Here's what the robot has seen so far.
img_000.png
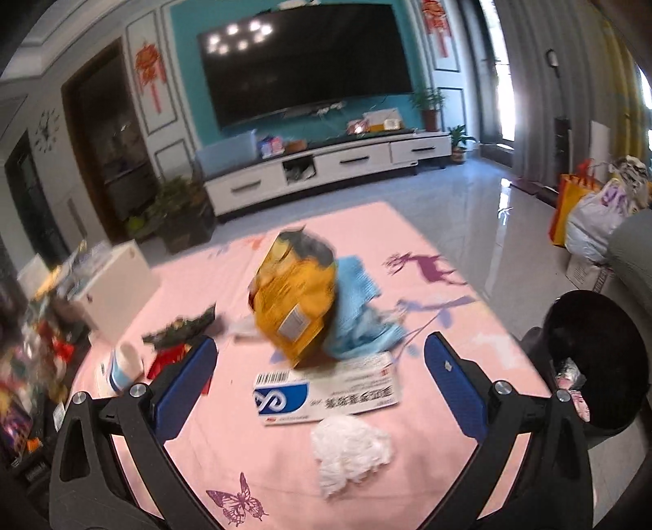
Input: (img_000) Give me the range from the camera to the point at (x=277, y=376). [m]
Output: 0.224
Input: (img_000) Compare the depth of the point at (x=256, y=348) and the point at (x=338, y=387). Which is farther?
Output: point at (x=256, y=348)
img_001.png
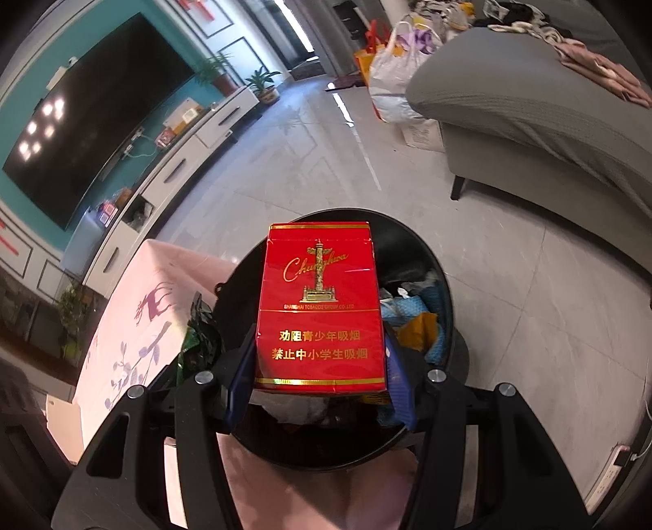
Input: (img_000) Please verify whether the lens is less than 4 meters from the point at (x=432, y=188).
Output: yep
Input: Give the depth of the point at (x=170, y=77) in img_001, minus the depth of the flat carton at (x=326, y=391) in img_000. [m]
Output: 1.125
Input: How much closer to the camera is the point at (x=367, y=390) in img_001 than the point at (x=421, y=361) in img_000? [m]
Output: 0.145
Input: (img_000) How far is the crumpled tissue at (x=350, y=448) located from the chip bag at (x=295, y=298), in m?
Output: 0.127
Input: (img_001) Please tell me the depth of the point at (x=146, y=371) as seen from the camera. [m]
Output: 0.267
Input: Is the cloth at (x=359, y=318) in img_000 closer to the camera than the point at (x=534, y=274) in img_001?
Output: yep
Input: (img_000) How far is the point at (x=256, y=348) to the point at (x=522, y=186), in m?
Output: 2.113
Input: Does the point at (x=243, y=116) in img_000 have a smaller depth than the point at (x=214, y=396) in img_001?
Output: nope
